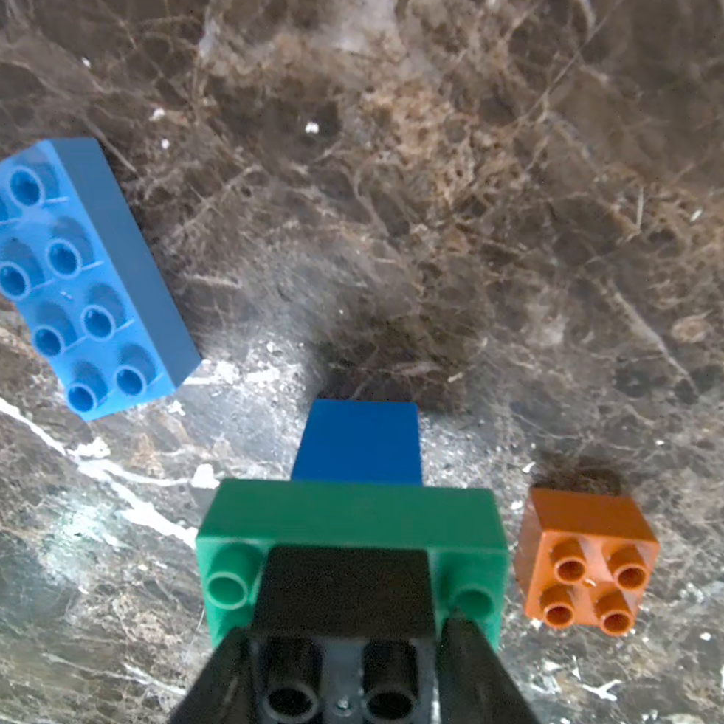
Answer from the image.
Fingers closer to the small orange lego brick located at (587, 552) or the green brick located at (262, 515)? Answer in JSON.
=> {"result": "green brick"}
